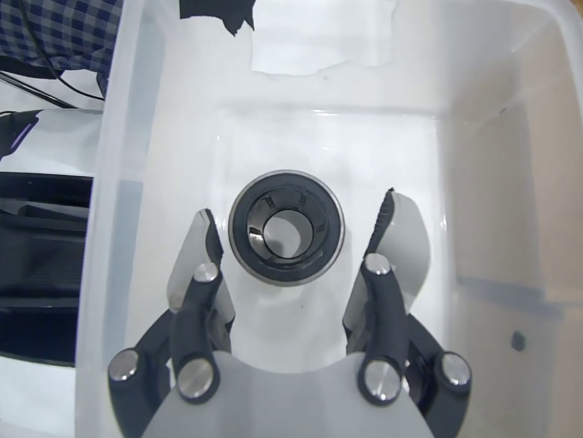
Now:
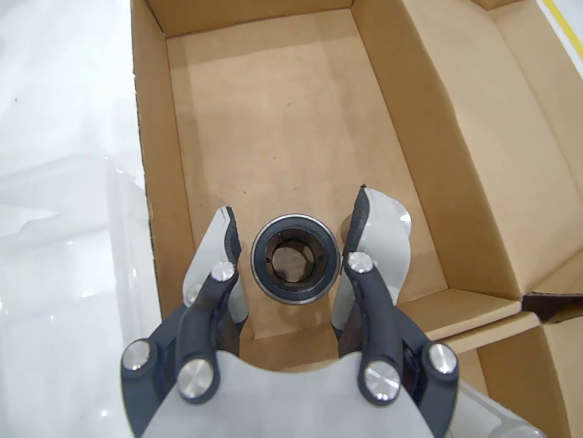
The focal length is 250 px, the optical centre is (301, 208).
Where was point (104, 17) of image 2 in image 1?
out of view
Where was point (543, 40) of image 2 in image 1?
out of view
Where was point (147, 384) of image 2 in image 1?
on the gripper
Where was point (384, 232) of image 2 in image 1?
moved
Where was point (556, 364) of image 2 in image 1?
out of view
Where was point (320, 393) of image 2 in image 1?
on the gripper
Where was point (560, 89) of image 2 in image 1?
out of view
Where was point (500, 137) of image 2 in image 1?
out of view
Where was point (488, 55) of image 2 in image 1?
out of view
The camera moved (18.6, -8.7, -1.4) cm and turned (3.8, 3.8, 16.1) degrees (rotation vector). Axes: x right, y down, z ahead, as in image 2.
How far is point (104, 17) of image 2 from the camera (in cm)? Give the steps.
In image 1: out of view, so can't triangulate
Estimated depth ≈ 26.3 cm
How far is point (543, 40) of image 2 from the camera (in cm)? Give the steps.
In image 1: out of view, so can't triangulate
Estimated depth ≈ 27.7 cm
